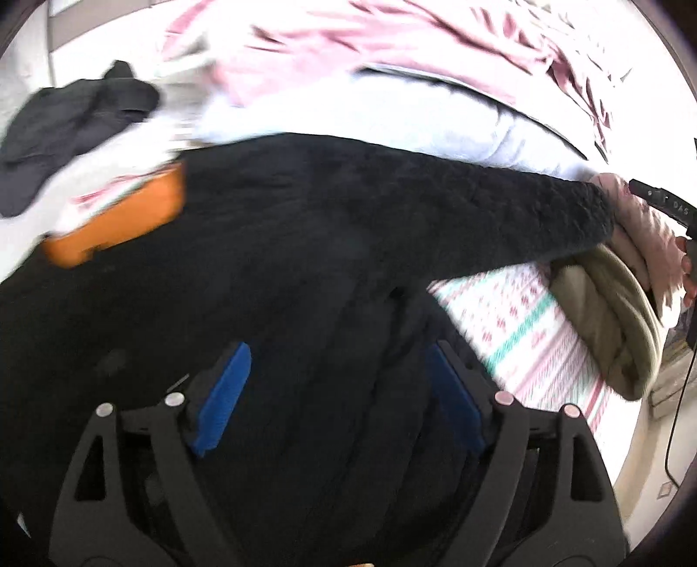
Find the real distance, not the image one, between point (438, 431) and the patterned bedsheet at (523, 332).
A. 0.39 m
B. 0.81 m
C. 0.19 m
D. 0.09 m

C.

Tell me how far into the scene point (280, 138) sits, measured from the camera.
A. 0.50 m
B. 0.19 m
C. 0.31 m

C.

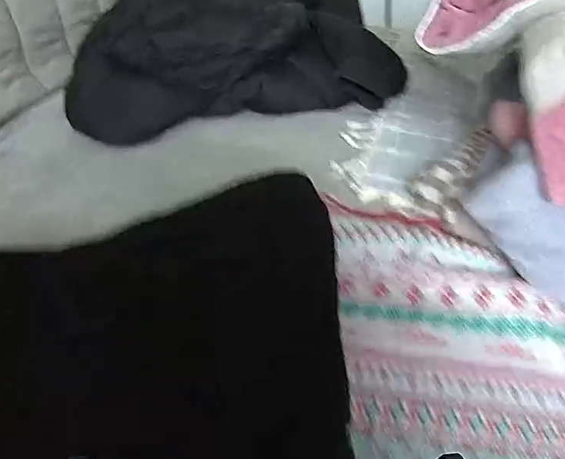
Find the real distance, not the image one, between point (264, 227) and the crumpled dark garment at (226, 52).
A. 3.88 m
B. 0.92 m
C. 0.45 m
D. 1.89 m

C.

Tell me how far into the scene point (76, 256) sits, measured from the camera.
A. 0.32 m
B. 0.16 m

A.

